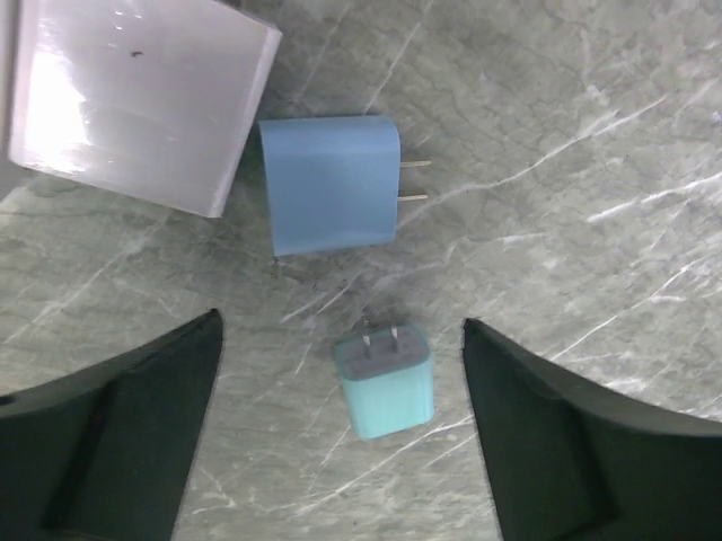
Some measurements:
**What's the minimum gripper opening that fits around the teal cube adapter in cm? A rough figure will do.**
about 4 centimetres

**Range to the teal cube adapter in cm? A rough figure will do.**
about 19 centimetres

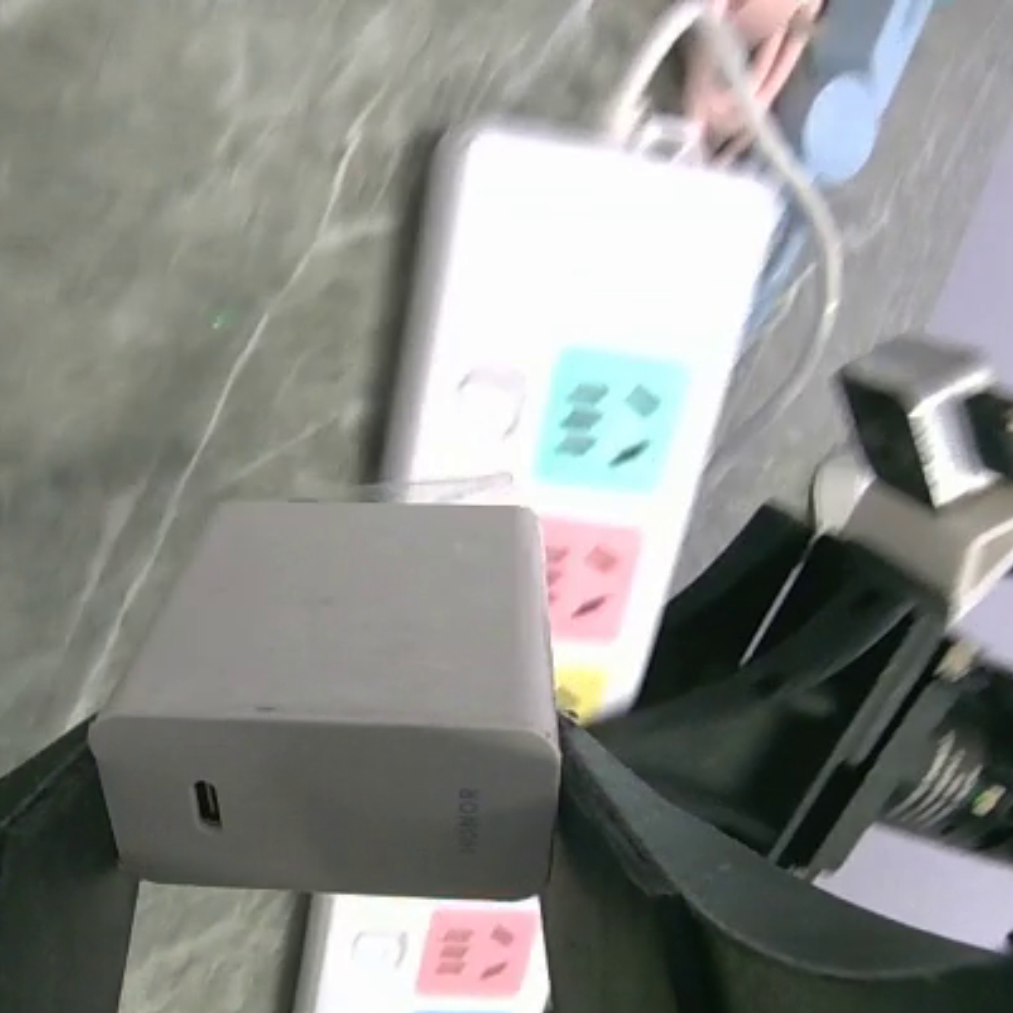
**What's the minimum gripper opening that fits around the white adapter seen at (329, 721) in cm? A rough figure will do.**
about 5 centimetres

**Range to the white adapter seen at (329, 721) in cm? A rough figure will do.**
about 11 centimetres

